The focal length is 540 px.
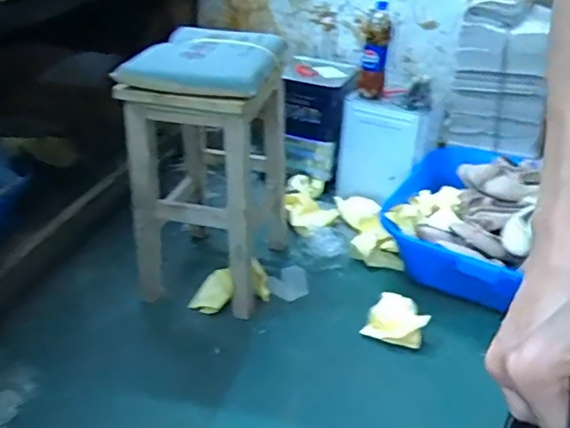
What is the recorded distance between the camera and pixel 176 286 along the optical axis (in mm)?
1308

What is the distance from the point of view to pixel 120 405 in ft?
3.310

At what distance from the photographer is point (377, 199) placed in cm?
165.7

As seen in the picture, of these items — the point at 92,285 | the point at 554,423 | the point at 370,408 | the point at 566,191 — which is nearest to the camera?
the point at 554,423

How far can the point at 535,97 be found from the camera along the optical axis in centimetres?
158.5

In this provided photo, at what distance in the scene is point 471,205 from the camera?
141.1 centimetres

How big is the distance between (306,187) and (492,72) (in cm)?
63.5

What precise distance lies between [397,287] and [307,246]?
0.789 ft

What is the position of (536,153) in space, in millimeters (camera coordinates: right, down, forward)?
(707, -171, 1529)

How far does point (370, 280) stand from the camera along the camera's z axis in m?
1.323

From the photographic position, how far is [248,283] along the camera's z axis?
49.20 inches

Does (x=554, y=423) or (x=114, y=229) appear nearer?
(x=554, y=423)

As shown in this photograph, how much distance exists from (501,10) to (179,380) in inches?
51.23

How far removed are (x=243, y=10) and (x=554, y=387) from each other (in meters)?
1.611

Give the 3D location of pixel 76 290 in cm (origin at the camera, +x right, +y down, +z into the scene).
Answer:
(-49.5, 18.1, 129.1)

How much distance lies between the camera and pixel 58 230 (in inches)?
52.66

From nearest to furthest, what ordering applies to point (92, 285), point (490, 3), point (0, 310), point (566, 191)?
point (566, 191) < point (0, 310) < point (92, 285) < point (490, 3)

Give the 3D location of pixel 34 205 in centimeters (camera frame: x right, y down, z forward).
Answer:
(-70.1, -2.3, 152.6)

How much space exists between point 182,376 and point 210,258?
354 millimetres

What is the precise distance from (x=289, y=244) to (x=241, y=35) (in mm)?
549

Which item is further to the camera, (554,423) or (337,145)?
(337,145)

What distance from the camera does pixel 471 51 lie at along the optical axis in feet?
5.260
